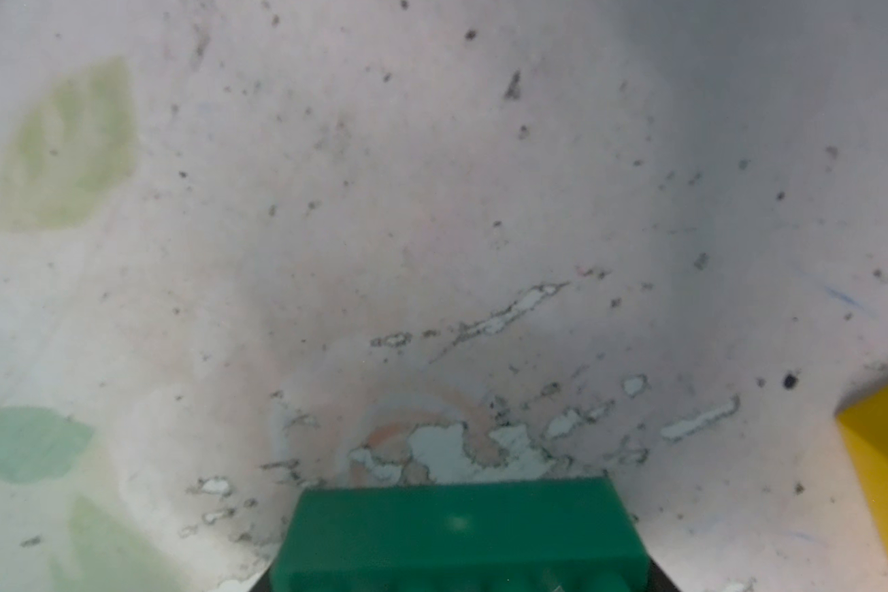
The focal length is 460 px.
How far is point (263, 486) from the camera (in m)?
0.093
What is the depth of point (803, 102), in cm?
7.8
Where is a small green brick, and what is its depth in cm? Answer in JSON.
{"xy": [487, 578], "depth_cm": 7.5}
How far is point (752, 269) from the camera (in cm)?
8.6
